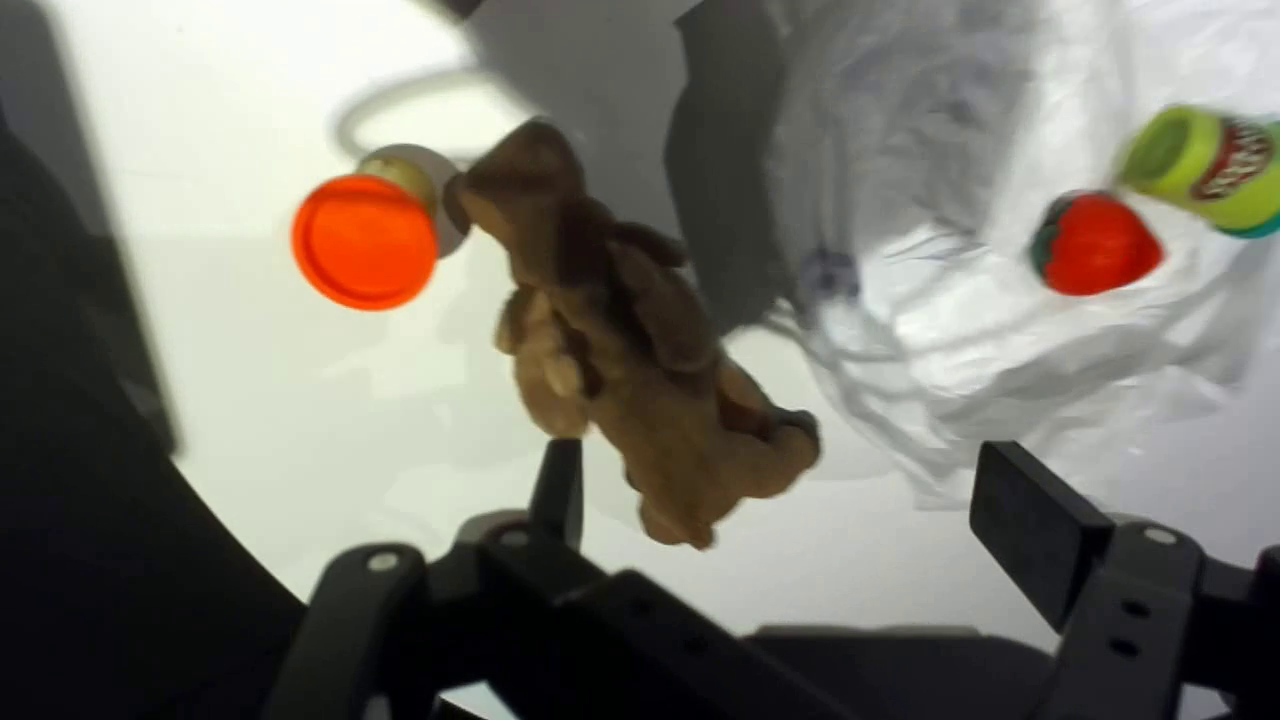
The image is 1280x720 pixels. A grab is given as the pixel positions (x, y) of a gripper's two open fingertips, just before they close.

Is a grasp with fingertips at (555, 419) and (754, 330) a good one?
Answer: No

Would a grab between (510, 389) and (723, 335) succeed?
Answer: Yes

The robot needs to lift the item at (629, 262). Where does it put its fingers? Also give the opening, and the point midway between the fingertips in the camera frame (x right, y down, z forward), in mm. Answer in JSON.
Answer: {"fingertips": [[594, 450], [718, 292]], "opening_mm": 90, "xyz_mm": [3, 5, 300]}

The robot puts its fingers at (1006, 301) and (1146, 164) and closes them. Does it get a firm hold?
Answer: No

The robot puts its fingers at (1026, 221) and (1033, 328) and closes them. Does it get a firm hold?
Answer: No

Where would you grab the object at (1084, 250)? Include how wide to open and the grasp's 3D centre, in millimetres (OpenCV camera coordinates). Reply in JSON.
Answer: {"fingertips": [[1075, 157], [1087, 303]], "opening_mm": 79, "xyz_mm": [202, -60, 338]}

